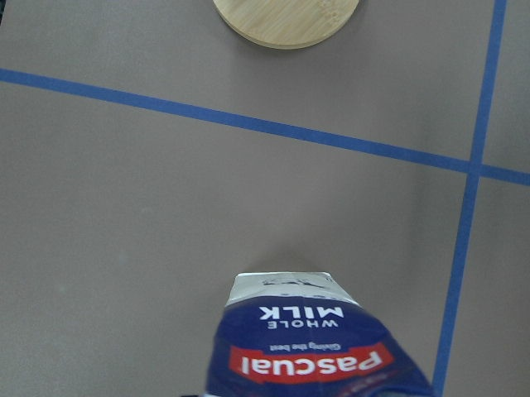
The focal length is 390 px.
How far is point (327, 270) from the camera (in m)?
0.305
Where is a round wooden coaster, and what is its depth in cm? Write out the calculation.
Location: (277, 24)
Opposite edges: (228, 24), (344, 24)
Apparent size = 344 - 228 = 116 px
True size ≈ 9.0 cm
Distance = focal length * true size / apparent size = 390 * 9.0 / 116 = 30.3 cm
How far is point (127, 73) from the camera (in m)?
0.307
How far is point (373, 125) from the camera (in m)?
0.310
